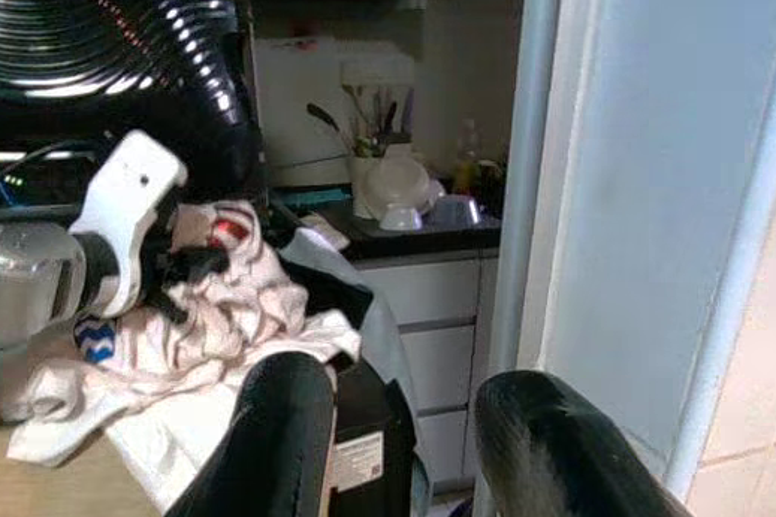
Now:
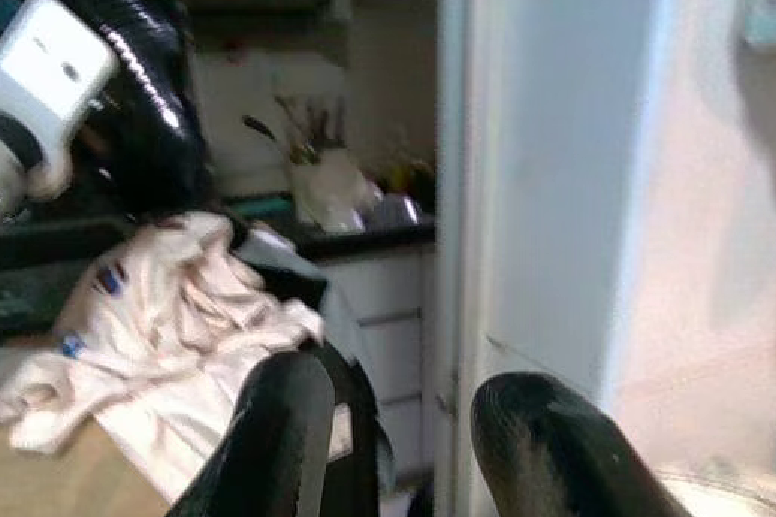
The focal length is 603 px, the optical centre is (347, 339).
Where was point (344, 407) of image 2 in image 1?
[377, 433]
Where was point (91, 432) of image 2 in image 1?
[100, 447]
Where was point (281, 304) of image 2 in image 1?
[319, 314]
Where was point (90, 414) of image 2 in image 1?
[100, 428]
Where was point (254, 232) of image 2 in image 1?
[302, 230]
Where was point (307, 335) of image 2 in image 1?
[341, 351]
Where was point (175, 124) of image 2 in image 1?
[227, 109]
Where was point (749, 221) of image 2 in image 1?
out of view
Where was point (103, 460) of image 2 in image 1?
[109, 478]
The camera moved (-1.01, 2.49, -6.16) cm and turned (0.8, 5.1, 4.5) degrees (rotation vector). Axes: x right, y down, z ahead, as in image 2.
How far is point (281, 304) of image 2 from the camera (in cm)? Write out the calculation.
In image 1: (319, 314)
Lens distortion: small
Corrected for the turn = (319, 314) rotated by (-0.8, -5.1, -4.5) degrees = (263, 327)
Parallax in y = 327 - 304 = 23 px
Pixels from centre = 327 - 339 = -12 px
Depth = (focal length * move down - pixels from centre * move ahead) / parallax = (603 * 2.49 - (-12) * (-6.16)) / 23 = (1501.47 - 73.92) / 23 = 1427.55 / 23 = 62.1 cm
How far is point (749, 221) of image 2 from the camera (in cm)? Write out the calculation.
In image 1: out of view, so can't triangulate
Estimated depth ~ 43.4 cm
